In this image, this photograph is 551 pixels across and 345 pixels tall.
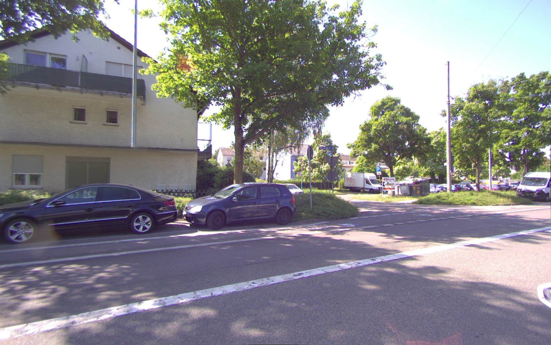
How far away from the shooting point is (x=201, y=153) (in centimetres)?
1957

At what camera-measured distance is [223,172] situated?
16474 mm

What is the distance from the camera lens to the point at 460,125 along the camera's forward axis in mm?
22634

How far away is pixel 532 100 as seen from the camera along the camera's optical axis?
27.8 m

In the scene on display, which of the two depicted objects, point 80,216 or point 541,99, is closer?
point 80,216

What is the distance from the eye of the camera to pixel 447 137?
23.5 metres

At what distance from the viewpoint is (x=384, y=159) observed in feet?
97.5

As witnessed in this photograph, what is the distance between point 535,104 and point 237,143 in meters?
31.5

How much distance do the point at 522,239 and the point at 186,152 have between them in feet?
54.5

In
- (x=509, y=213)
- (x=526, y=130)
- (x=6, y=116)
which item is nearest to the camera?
(x=509, y=213)

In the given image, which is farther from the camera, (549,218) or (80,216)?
(549,218)

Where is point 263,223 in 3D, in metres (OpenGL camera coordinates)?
(-0.51, -1.71, -10.32)

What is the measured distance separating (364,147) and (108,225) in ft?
79.1

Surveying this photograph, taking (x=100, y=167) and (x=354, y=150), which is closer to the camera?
(x=100, y=167)

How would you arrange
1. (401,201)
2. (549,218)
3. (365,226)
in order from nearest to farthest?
(365,226)
(549,218)
(401,201)

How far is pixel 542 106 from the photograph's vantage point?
25.7 meters

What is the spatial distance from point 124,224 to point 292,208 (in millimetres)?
5717

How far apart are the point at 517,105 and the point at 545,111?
2.25 meters

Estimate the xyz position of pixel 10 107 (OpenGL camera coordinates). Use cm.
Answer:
(-1403, 336, -1485)

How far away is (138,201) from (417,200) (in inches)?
781

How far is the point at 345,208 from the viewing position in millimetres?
13175

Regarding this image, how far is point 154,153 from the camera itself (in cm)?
1750

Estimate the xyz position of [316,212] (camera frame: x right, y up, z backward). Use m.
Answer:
(1.65, -1.52, -11.92)
